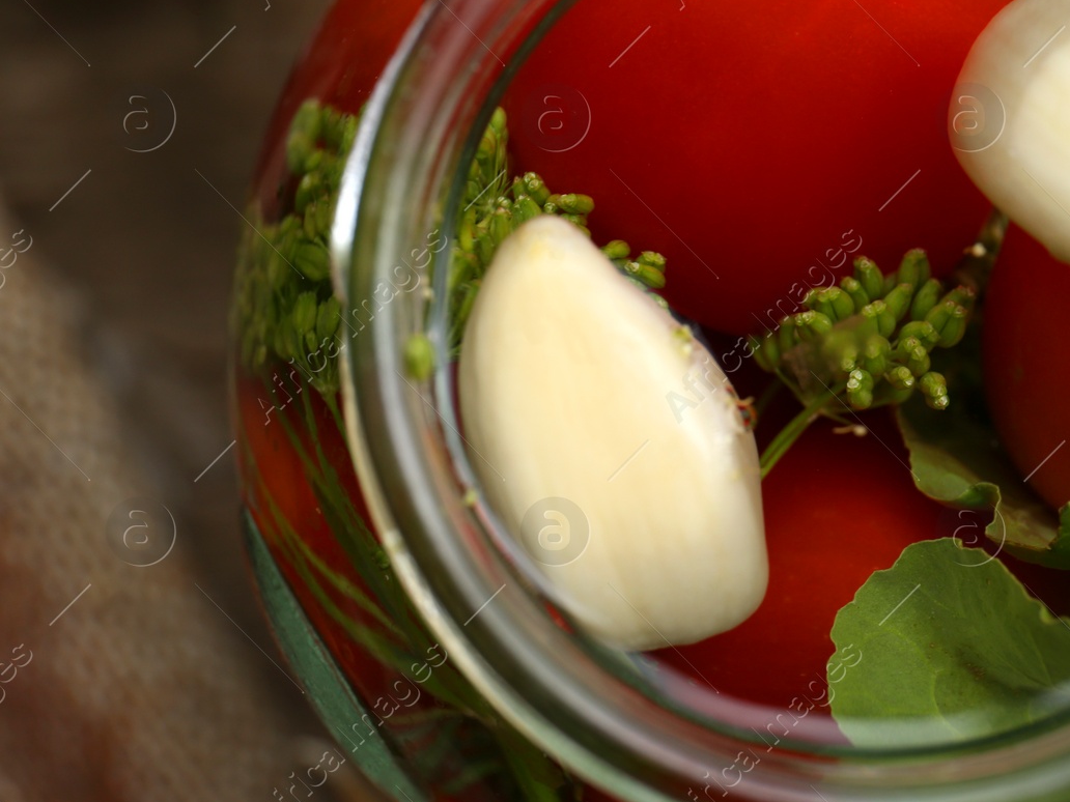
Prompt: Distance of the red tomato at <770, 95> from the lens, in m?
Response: I'd estimate 0.164 meters.

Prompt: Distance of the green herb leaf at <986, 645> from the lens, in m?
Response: I'd estimate 0.157 meters.

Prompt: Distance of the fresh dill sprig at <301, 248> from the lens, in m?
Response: I'd estimate 0.168 meters.

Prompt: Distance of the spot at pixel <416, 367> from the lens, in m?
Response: I'd estimate 0.149 meters.

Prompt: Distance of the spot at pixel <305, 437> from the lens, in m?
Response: I'd estimate 0.167 meters.

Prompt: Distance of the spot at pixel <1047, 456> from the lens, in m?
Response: I'd estimate 0.167 meters.

